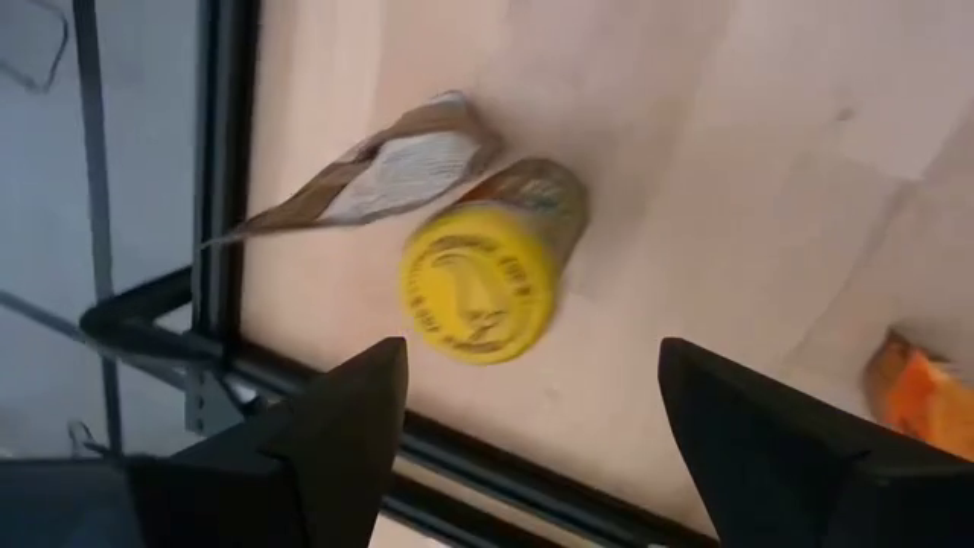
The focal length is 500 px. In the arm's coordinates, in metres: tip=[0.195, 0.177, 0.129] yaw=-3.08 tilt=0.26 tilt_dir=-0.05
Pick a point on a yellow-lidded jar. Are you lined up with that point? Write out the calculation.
Yellow-lidded jar: at (474, 285)
Spot straight below the gripper: (557, 311)
Gap right in the picture ~ -0.024 m
Gap up in the picture ~ 0.007 m
Picture right, in the arm's axes = (cos(yaw), sin(yaw)) = (cos(-3.08), sin(-3.08)) = (-0.998, -0.062)
Picture up, in the arm's axes = (-sin(yaw), cos(yaw)) = (0.062, -0.998)
Move = gap right * picture right + gap up * picture up = -0.024 * (-0.998, -0.062) + 0.007 * (0.062, -0.998) = (0.024, -0.005) m
Goal = tip + move = (0.195, 0.177) + (0.024, -0.005) = (0.219, 0.172) m
Length of the move = sqrt(0.024**2 + (-0.005)**2) = 0.025 m
Lined up (within 0.02 m)? 0.025 >= 0.02, so no
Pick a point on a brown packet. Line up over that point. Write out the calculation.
Brown packet: at (373, 171)
Spot straight below the gripper: (557, 311)
Gap right in the picture ~ -0.067 m
Gap up in the picture ~ 0.035 m
Picture right, in the arm's axes = (cos(yaw), sin(yaw)) = (cos(-3.08), sin(-3.08)) = (-0.998, -0.062)
Picture up, in the arm's axes = (-sin(yaw), cos(yaw)) = (0.062, -0.998)
Move = gap right * picture right + gap up * picture up = -0.067 * (-0.998, -0.062) + 0.035 * (0.062, -0.998) = (0.069, -0.031) m
Goal = tip + move = (0.195, 0.177) + (0.069, -0.031) = (0.264, 0.146) m
Length of the move = sqrt(0.069**2 + (-0.031)**2) = 0.076 m
Lined up already (within 0.02 m)? 0.076 >= 0.02, so no
